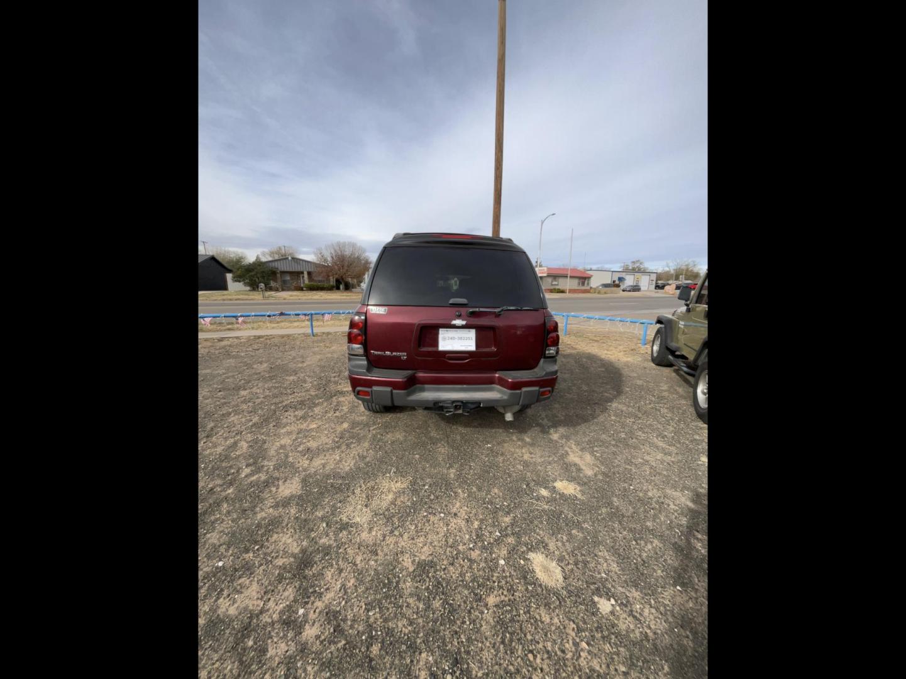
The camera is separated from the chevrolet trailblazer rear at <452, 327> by 298.3 centimeters.
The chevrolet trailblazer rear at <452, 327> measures 185.8 centimeters across.
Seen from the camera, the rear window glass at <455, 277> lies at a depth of 343.1 centimeters.
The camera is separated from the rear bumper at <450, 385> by 307.0 centimeters.
